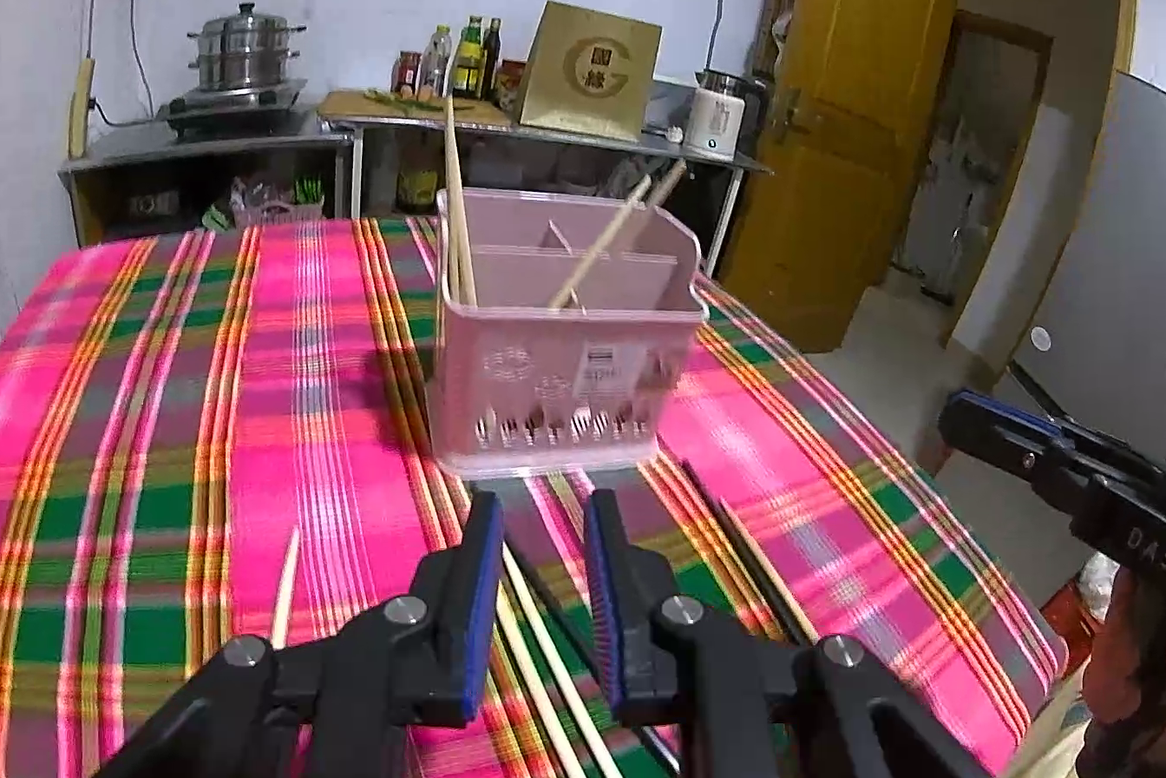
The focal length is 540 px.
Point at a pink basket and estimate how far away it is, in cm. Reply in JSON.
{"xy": [530, 389], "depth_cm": 28.5}
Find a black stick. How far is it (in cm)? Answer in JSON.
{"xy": [728, 523], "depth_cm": 30.6}
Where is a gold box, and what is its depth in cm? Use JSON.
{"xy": [588, 80], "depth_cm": 110.5}
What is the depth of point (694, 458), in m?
0.35
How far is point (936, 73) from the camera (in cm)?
136.4
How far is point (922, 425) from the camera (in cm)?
175.3
